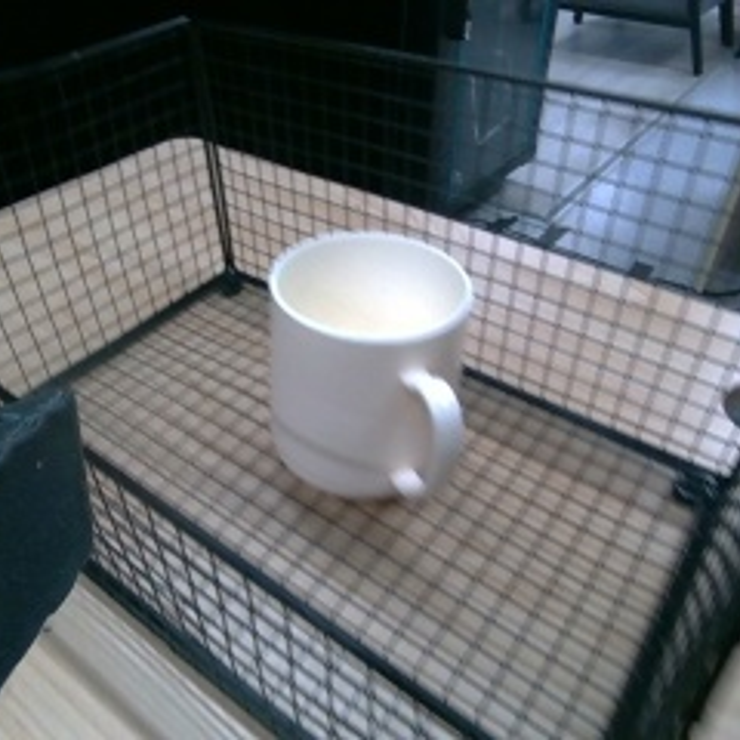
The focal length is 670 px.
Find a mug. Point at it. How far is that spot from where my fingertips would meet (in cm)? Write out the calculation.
Where the fingertips would meet: pixel (412, 421), depth ≈ 11.2 cm
Mug: pixel (368, 362), depth ≈ 24.0 cm
Forward = object depth − fingertip depth = 24.0 − 11.2 = 12.8 cm
Right of the fingertips ≈ -0.5 cm
Down from the fingertips ≈ -1.2 cm
Straight-line distance = √(forward² + right² + down²) = √(12.8² + (-0.5)² + (-1.2)²) = 12.9 cm
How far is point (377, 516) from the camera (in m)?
0.300
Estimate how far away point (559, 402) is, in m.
0.359
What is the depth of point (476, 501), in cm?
30.7
